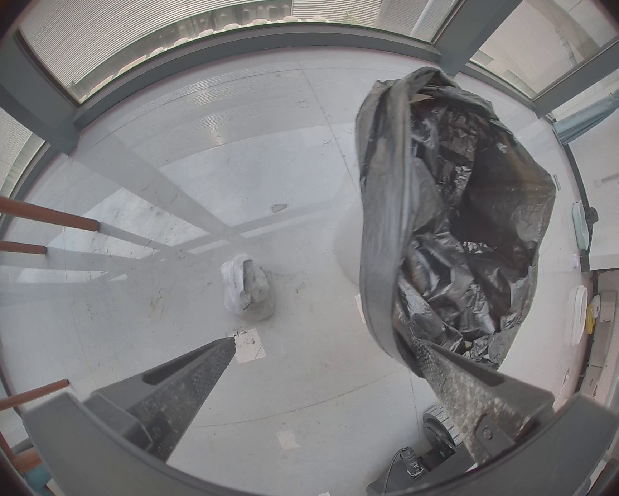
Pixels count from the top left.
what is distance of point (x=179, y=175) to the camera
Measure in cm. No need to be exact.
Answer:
33 centimeters
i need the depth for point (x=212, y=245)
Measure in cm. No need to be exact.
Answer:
33 centimeters
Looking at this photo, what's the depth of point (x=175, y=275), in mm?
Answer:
310 millimeters
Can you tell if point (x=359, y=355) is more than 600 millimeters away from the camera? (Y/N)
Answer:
N
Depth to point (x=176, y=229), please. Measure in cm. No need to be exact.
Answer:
32 centimeters
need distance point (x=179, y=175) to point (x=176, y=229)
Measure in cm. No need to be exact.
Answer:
12 centimeters
